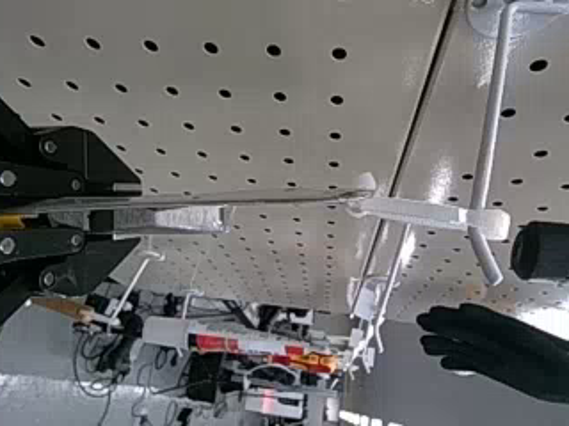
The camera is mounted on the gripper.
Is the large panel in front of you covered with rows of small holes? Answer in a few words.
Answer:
Yes, it is
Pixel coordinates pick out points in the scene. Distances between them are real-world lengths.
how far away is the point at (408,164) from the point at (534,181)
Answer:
7.5 cm
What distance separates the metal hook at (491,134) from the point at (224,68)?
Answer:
12.4 cm
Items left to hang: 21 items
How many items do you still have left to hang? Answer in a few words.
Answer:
21 items
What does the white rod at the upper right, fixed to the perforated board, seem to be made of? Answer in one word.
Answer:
Metal
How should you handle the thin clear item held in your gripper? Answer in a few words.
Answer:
Grip gently, avoid bending it
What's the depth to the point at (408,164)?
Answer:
23.3 cm
